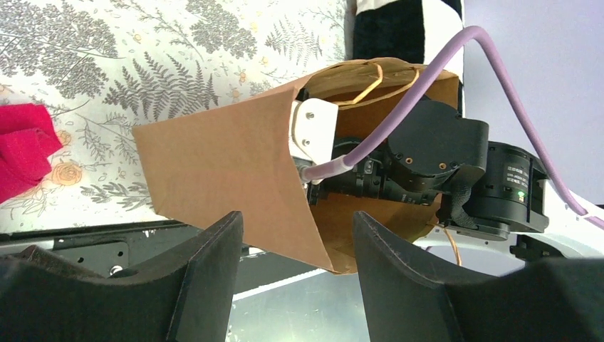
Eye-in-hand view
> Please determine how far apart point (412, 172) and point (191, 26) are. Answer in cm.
40.6 centimetres
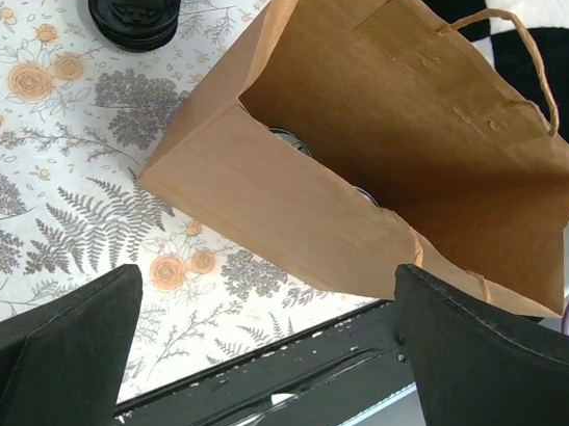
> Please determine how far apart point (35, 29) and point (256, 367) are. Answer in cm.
43.4 centimetres
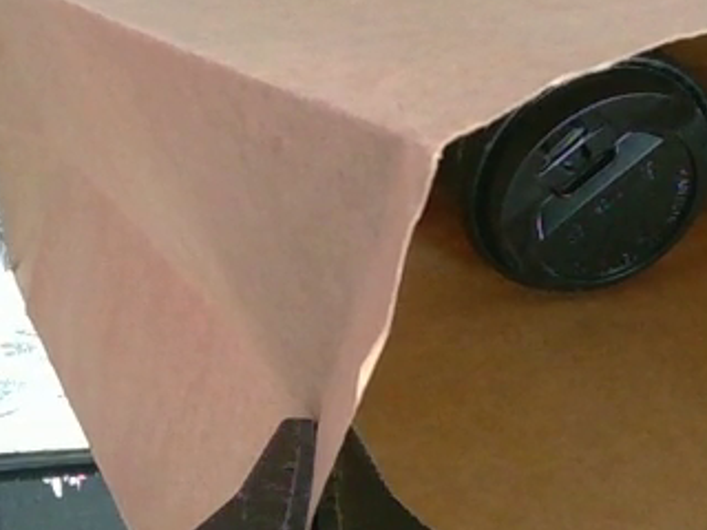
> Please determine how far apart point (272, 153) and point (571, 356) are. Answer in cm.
19.8 centimetres
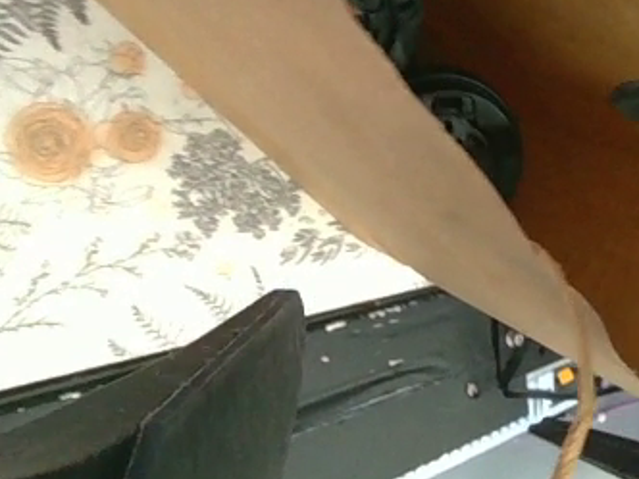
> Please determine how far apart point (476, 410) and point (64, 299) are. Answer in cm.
31.7 centimetres
